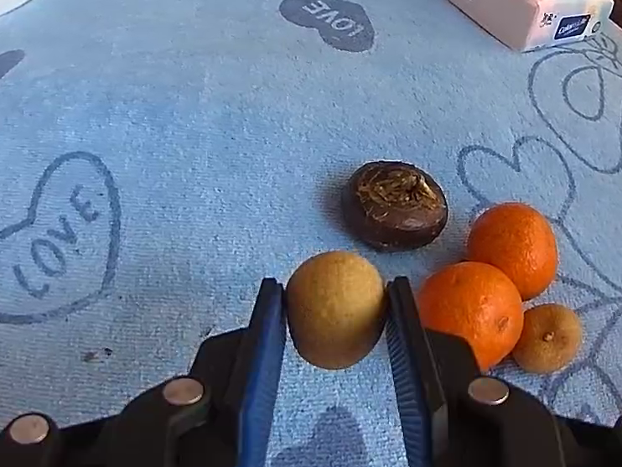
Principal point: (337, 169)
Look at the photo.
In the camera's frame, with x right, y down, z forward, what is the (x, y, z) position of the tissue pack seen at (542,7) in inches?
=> (6.0, -4.5, 13.6)
